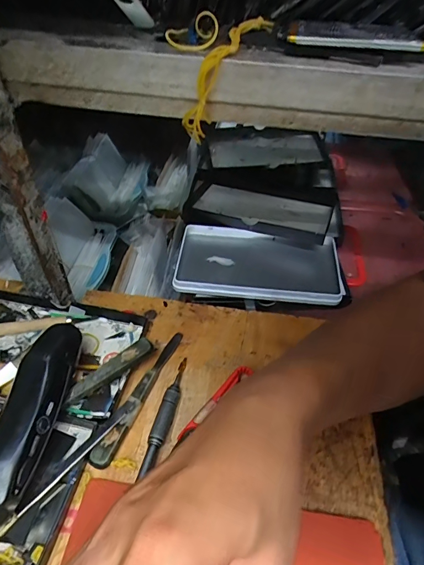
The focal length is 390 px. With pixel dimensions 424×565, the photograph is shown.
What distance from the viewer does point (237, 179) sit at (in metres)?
0.53

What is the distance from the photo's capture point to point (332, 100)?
0.785ft

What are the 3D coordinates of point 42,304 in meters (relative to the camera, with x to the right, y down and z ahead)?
(-0.167, 0.022, 0.380)

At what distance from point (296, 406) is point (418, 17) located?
0.25 metres

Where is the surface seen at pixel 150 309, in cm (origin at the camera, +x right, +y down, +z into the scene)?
(-6.3, 2.8, 39.2)

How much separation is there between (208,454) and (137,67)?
0.23 m

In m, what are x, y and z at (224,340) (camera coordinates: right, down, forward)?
(0.012, 0.056, 0.369)

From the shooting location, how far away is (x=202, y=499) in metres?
0.15

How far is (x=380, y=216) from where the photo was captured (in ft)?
1.75

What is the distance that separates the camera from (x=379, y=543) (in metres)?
0.26

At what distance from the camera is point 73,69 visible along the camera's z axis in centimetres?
24.9

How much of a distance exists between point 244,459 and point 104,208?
55.1cm

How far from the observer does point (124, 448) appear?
299mm

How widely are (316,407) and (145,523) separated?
0.11 m

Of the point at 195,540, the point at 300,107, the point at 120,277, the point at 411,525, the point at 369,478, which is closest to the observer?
the point at 195,540

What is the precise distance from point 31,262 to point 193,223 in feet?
0.65

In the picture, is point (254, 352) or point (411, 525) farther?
point (411, 525)

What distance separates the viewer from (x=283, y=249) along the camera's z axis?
469 mm

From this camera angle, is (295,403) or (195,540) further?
(295,403)

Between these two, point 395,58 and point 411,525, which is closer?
point 395,58

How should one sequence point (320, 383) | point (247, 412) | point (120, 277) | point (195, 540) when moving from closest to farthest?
1. point (195, 540)
2. point (247, 412)
3. point (320, 383)
4. point (120, 277)

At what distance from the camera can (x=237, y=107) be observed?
25.2 centimetres

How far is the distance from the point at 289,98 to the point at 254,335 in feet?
0.70
